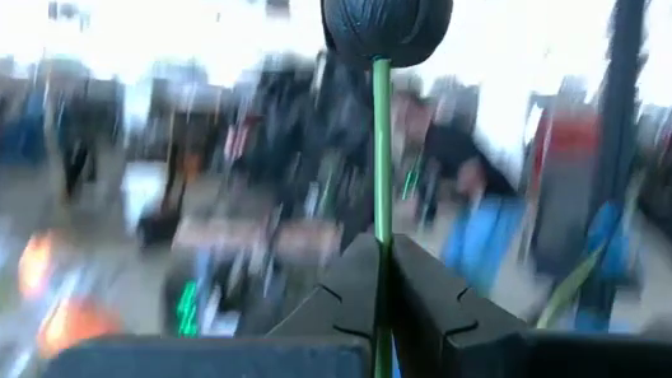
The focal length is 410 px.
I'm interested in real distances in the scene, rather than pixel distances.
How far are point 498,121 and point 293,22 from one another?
2.182 meters

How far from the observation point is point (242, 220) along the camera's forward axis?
1.829 m

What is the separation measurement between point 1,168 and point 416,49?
17.606ft

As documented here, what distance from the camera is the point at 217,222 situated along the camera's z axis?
1.789 metres

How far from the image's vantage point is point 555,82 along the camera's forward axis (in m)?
3.094

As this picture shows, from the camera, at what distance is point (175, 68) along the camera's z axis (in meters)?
4.111

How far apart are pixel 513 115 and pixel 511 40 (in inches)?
22.73

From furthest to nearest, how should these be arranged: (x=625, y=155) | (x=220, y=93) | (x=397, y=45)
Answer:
1. (x=220, y=93)
2. (x=625, y=155)
3. (x=397, y=45)

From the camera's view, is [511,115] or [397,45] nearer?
[397,45]

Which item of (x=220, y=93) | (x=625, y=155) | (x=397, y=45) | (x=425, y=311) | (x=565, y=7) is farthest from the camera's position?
(x=220, y=93)

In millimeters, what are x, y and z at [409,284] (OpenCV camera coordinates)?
(14, 18, 77)

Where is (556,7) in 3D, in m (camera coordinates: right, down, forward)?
(1.667, -1.376, 3.032)

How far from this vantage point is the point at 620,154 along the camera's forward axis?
548 mm

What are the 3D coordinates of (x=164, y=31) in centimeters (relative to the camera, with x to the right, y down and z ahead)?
(-168.7, -155.5, 406.1)

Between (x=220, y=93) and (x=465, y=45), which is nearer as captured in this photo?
(x=465, y=45)

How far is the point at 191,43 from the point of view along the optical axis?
4.071 m

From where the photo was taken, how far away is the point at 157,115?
4166 millimetres

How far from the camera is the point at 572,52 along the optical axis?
3.066 m

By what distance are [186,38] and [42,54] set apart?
1420mm

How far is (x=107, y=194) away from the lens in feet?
13.903

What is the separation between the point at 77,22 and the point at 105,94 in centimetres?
72.6

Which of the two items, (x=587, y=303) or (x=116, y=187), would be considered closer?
(x=587, y=303)

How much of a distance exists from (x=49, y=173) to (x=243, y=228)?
11.929 feet
